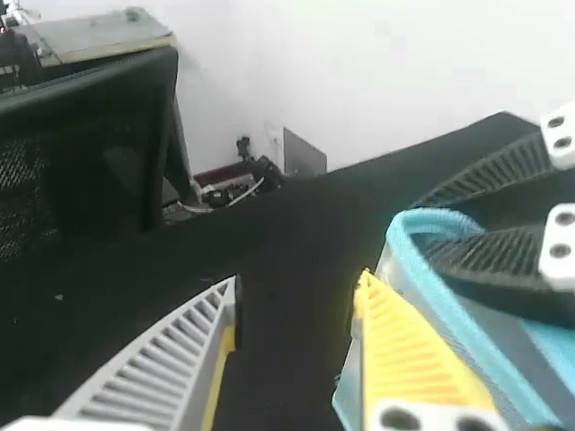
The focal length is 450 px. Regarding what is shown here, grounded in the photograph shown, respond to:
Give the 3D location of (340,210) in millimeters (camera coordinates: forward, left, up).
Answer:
(572, -67, 6)

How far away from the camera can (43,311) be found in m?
0.466

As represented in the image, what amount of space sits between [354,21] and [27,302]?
870 millimetres

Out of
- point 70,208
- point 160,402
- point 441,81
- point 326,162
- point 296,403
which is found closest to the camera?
point 160,402

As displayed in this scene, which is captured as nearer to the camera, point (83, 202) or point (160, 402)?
point (160, 402)

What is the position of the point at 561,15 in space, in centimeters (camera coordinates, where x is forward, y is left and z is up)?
(65.8, -40.5, 29.6)

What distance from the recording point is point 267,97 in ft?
4.798

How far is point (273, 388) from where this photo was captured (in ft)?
1.228

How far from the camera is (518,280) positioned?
0.134 metres

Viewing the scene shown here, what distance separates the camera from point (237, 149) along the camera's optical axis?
1738 millimetres

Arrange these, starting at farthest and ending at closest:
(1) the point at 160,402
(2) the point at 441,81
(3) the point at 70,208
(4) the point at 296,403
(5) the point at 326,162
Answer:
(5) the point at 326,162 > (2) the point at 441,81 > (3) the point at 70,208 > (4) the point at 296,403 > (1) the point at 160,402

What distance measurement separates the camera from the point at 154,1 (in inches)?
54.66

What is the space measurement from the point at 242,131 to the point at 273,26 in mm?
504

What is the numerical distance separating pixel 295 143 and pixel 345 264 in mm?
998

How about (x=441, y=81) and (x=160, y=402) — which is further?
(x=441, y=81)

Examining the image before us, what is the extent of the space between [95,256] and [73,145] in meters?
0.132

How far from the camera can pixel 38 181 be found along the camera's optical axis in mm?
507

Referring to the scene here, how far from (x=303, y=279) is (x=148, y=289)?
0.165 metres

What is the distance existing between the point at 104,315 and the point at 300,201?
0.897ft

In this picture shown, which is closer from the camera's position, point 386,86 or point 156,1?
point 386,86

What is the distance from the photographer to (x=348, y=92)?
1132 mm

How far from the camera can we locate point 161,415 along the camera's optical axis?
0.080 meters

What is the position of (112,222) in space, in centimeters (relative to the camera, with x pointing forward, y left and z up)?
(59.1, 23.0, -0.9)
